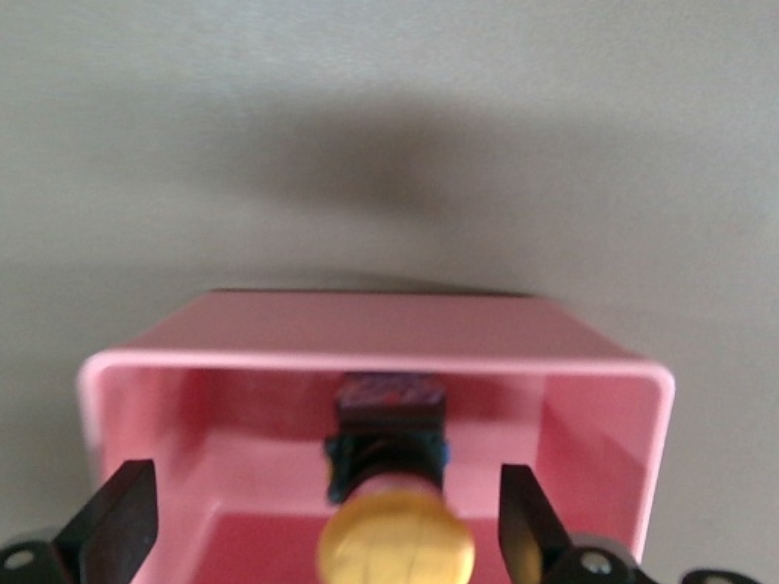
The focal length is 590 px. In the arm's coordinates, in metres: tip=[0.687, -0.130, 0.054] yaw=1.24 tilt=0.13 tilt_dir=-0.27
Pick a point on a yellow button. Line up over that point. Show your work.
Yellow button: pixel (394, 554)
Where the gripper would land: (333, 478)
Gap right in the picture ~ 0.016 m
Gap up in the picture ~ -0.005 m
Picture right, in the arm's axes = (cos(yaw), sin(yaw)) = (cos(1.24), sin(1.24)) = (0.325, 0.946)
Picture up, in the arm's axes = (-sin(yaw), cos(yaw)) = (-0.946, 0.325)
Move = gap right * picture right + gap up * picture up = 0.016 * (0.325, 0.946) + (-0.005) * (-0.946, 0.325) = (0.010, 0.014) m
Goal = tip + move = (0.687, -0.130) + (0.010, 0.014) = (0.697, -0.116) m
Length of the move = sqrt(0.010**2 + 0.014**2) = 0.017 m
Lined up before moving (within 0.02 m)? 0.017 < 0.02, so yes
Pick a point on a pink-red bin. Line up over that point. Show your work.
Pink-red bin: pixel (384, 355)
Where the gripper would land: (333, 478)
Gap right in the picture ~ 0.015 m
Gap up in the picture ~ 0.040 m
Picture right, in the arm's axes = (cos(yaw), sin(yaw)) = (cos(1.24), sin(1.24)) = (0.325, 0.946)
Picture up, in the arm's axes = (-sin(yaw), cos(yaw)) = (-0.946, 0.325)
Move = gap right * picture right + gap up * picture up = 0.015 * (0.325, 0.946) + 0.040 * (-0.946, 0.325) = (-0.033, 0.027) m
Goal = tip + move = (0.687, -0.130) + (-0.033, 0.027) = (0.654, -0.103) m
Length of the move = sqrt((-0.033)**2 + 0.027**2) = 0.043 m
Lined up before moving (within 0.02 m)? 0.043 >= 0.02, so no
